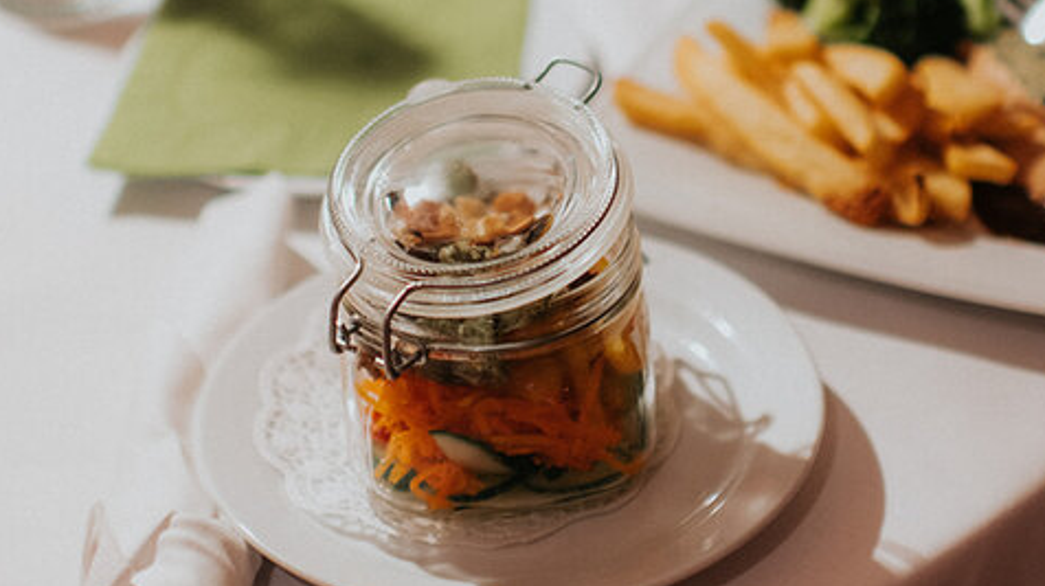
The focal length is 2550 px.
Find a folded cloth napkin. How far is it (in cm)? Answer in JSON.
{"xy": [174, 519], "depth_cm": 74.5}
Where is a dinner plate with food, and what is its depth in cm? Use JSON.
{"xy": [956, 117], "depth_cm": 86.4}
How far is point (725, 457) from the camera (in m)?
0.775
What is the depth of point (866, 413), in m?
0.808
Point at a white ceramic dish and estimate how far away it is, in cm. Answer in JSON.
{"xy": [973, 257], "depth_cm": 84.1}
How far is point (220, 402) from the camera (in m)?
0.792
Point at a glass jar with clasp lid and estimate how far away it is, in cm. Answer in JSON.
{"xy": [492, 303], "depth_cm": 70.8}
